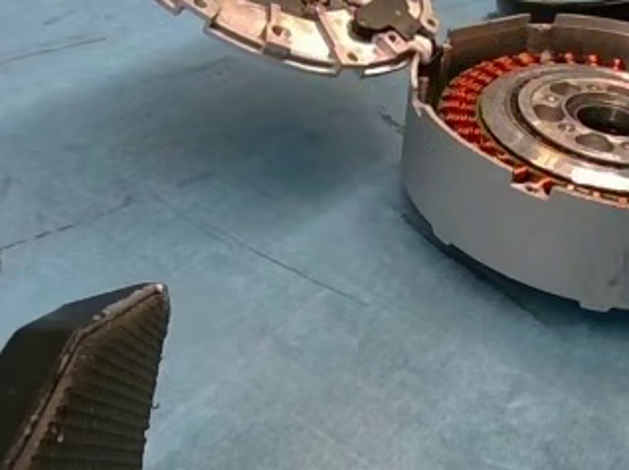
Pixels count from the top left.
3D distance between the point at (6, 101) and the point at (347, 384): 13 cm
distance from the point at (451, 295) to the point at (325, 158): 6 cm
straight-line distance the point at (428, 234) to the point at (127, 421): 11 cm
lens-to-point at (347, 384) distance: 14 cm
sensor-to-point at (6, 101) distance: 22 cm
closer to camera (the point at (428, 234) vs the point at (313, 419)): the point at (313, 419)
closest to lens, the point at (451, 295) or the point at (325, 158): the point at (451, 295)
